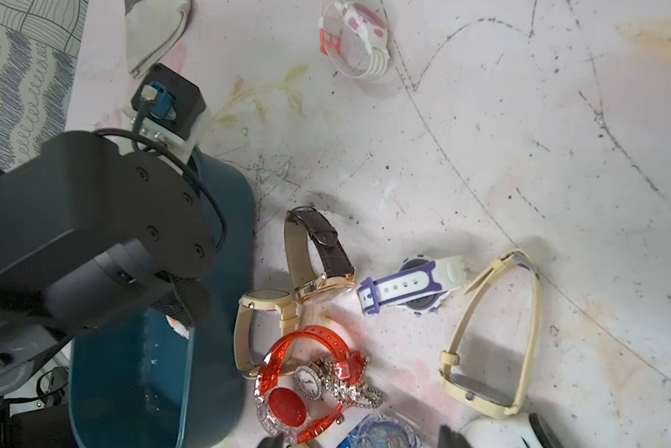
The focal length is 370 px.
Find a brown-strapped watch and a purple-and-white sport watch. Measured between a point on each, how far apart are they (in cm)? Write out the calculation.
Brown-strapped watch: pixel (315, 288), depth ≈ 23.3 cm
Purple-and-white sport watch: pixel (426, 279), depth ≈ 19.7 cm
Offset in the image plane ≈ 6.3 cm
Depth offset = 23.3 − 19.7 = 3.6 cm
Straight-line distance = √(offset in the image plane² + depth offset²) = √(6.3² + 3.6²) = 7.3 cm
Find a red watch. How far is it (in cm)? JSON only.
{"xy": [278, 404], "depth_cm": 25.4}
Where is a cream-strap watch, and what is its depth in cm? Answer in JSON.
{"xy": [486, 399], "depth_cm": 17.7}
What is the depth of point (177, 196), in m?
0.178
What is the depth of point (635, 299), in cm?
17.5
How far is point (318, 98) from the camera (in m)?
0.295
